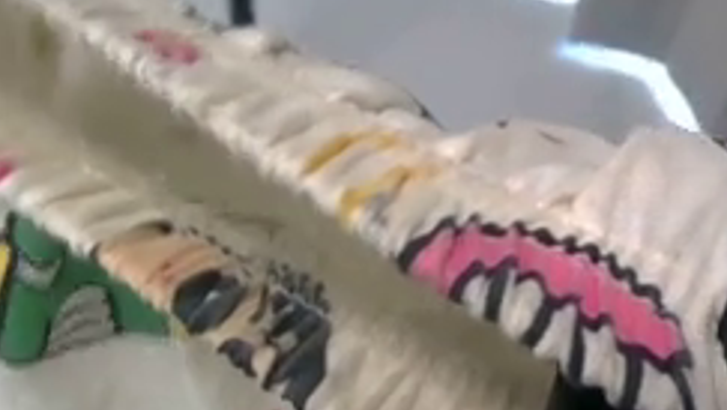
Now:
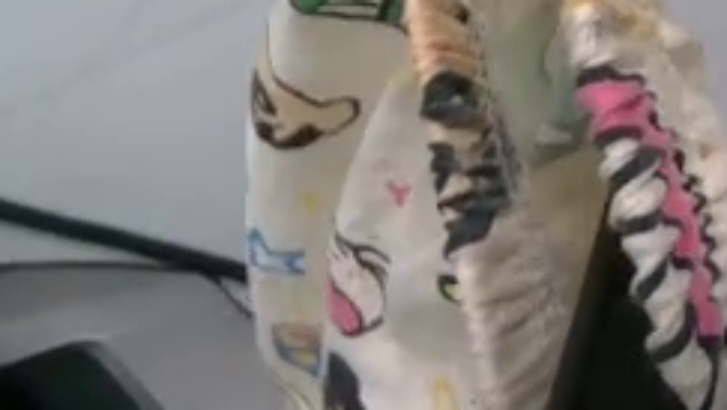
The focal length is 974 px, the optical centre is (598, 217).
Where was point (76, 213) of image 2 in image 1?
out of view
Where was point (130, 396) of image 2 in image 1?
out of view
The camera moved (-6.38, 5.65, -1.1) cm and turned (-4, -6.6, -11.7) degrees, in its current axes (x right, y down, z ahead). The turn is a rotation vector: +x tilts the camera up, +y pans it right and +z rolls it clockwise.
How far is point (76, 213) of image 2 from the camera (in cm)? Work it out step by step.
Match in image 1: out of view, so can't triangulate
Depth ~ 100.4 cm
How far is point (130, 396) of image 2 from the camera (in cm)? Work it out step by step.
Match in image 1: out of view, so can't triangulate
Depth ~ 68.6 cm
